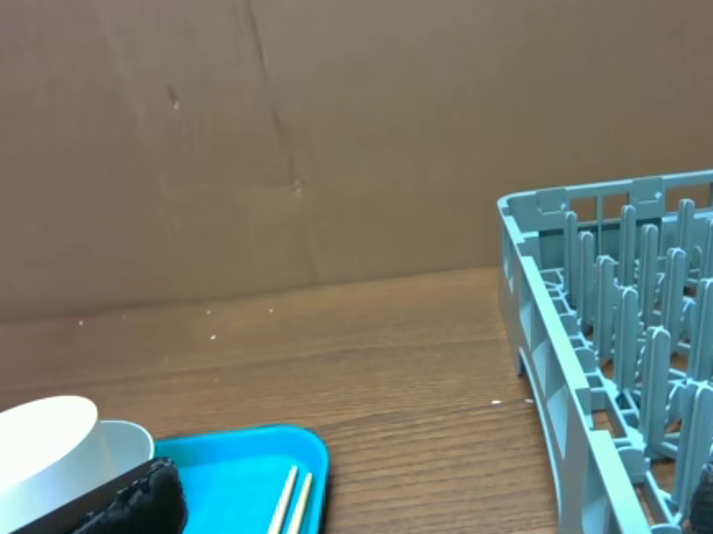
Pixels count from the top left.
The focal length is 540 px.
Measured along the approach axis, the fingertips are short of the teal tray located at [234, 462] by 220 mm.
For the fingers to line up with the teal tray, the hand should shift 144 mm to the left.
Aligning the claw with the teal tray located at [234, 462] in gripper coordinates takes 144 mm to the left and 194 mm down.
